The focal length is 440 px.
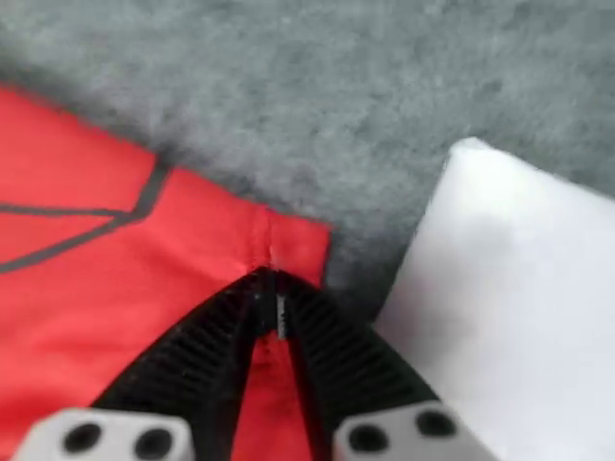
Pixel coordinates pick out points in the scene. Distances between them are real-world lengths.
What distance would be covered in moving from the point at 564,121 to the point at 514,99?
1.4 cm

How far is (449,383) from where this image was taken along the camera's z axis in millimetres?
108

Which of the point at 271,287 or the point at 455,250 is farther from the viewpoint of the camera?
the point at 271,287

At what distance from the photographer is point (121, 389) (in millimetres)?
84

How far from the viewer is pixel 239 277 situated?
0.394ft

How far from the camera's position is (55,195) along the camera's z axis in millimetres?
110

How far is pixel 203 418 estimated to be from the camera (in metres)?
0.08

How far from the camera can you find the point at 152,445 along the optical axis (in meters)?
0.07

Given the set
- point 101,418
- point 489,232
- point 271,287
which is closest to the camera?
point 101,418

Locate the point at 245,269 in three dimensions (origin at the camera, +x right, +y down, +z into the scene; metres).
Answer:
(-0.015, 0.012, 0.120)

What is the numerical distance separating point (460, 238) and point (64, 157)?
9.6 cm

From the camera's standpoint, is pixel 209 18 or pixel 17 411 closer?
pixel 209 18

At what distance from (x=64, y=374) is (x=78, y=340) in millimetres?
10

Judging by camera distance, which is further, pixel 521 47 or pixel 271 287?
pixel 271 287

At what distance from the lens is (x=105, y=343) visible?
0.388ft

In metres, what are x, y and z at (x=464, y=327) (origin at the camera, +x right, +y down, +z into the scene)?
(0.038, 0.024, 0.102)

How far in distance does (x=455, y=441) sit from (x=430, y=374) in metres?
0.04

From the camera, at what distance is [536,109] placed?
4.04 inches

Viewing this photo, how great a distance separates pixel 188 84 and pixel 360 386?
0.08 m

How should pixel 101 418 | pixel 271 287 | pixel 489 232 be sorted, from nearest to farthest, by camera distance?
pixel 101 418, pixel 489 232, pixel 271 287

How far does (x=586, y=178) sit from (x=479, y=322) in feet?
0.15

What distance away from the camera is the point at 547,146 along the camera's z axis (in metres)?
0.11

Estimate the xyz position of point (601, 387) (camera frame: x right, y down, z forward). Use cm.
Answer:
(7.4, 4.0, 10.8)
